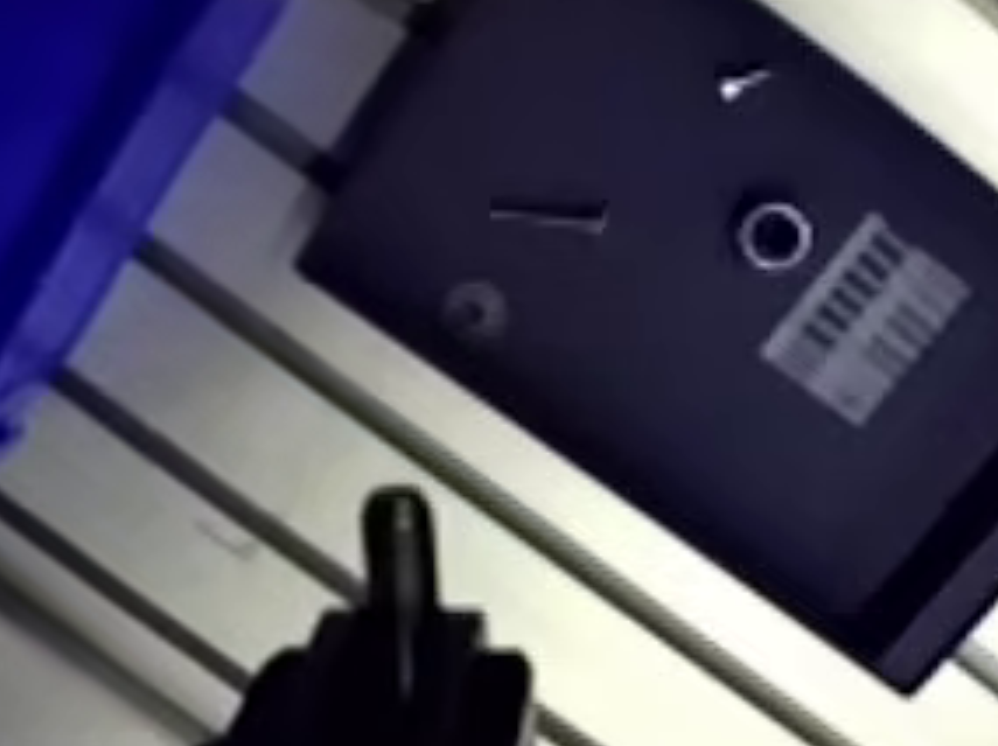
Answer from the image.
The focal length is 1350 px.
Edge to edge, how wide is the white label? Answer in cm. -> 4.9 centimetres.
Not the pixel distance, the real one: how far is the white label seen at (849, 341) from the blue bin seen at (33, 15)? Answer in cm. -> 25.1 centimetres.
What's the depth to the blue bin? Answer in cm. -> 33.5 centimetres.
If I'm looking through this camera, how far away is the white label? Answer in cm. -> 36.5 centimetres.
